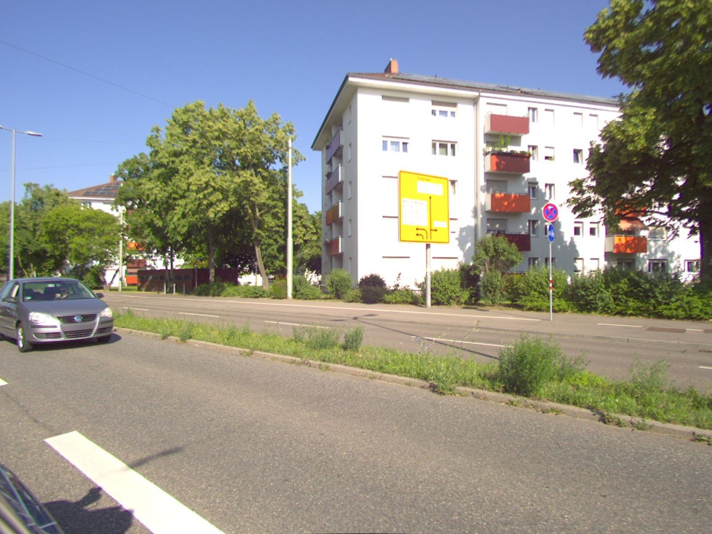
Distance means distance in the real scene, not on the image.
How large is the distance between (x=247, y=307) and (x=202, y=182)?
722cm

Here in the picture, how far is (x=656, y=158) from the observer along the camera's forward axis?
2033cm

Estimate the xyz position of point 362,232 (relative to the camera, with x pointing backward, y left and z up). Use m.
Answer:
(-29.29, -0.45, 2.17)

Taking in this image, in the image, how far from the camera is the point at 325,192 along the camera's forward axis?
39.0 m

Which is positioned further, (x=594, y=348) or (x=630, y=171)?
(x=630, y=171)

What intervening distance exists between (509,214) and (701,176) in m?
13.1

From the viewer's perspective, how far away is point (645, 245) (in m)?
32.9

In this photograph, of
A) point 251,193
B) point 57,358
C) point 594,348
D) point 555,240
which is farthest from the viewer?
point 555,240

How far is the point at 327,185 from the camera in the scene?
125ft

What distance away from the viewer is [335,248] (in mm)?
35092

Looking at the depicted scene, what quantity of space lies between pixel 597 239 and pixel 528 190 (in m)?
6.68

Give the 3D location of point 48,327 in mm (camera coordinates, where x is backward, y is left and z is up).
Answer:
(-9536, 6518, -1249)

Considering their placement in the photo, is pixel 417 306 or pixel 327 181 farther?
pixel 327 181

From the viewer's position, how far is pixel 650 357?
28.1ft

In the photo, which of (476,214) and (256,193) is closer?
(256,193)

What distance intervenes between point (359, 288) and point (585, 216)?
1182 centimetres

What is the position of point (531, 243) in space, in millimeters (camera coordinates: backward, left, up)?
(-31549, -12613, 1643)

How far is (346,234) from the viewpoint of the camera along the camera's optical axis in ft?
107

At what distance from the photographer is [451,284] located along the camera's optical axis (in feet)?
64.7

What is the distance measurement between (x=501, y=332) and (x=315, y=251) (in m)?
50.3

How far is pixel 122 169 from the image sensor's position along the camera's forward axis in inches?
1535

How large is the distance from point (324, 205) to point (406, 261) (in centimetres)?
1447

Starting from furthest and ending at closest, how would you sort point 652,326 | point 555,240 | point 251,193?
1. point 555,240
2. point 251,193
3. point 652,326
